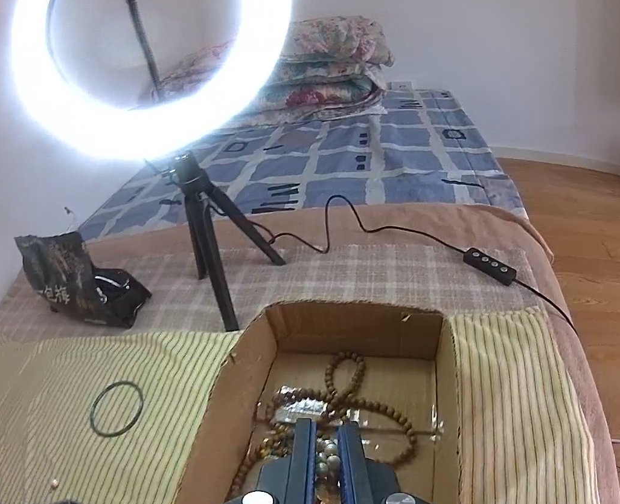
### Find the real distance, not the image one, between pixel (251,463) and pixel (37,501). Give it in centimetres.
25.6

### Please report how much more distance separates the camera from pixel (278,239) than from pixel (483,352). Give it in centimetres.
22.7

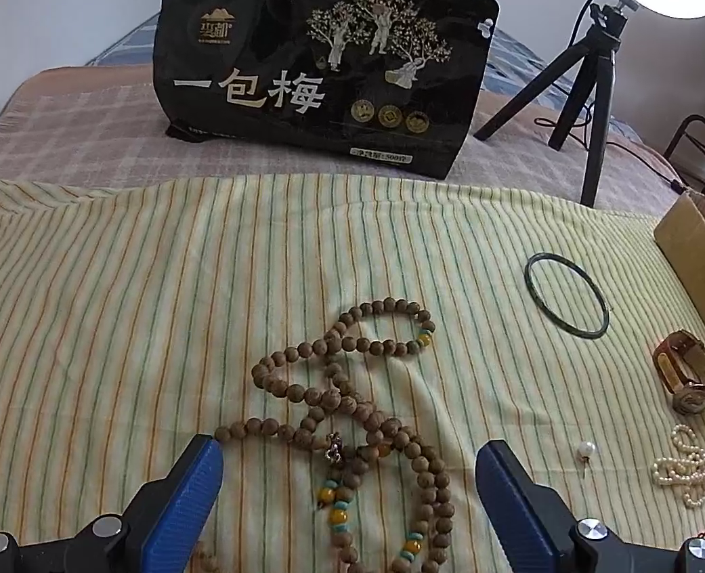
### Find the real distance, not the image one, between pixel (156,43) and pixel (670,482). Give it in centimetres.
43.8

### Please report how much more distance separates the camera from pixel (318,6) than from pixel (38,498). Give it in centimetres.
12.3

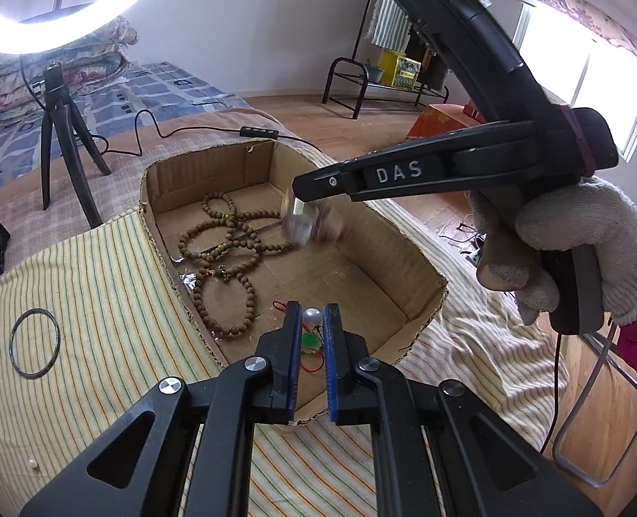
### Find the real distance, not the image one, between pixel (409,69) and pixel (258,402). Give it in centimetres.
236.0

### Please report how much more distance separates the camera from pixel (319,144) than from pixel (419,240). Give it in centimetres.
89.6

